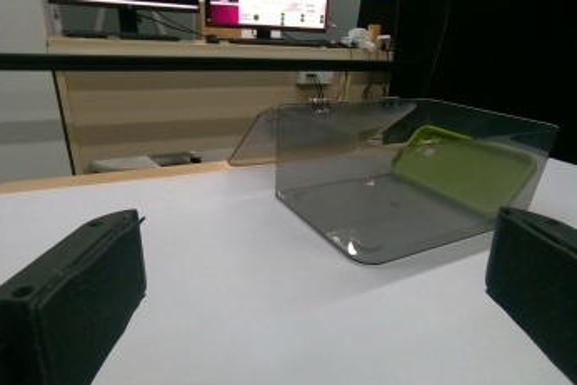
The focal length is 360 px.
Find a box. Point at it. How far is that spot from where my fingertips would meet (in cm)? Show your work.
Where the fingertips would meet: pixel (308, 224), depth ≈ 11.4 cm
Box: pixel (402, 170), depth ≈ 25.9 cm
Ahead = object depth - fingertip depth = 25.9 - 11.4 = 14.5 cm
Right of the fingertips ≈ 8.0 cm
Down from the fingertips ≈ -2.8 cm
Total distance = √(ahead² + right² + down²) = √(14.5² + 8.0² + (-2.8)²) = 16.8 cm
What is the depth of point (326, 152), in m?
0.297
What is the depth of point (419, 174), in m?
0.268
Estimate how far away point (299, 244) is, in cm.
31.3
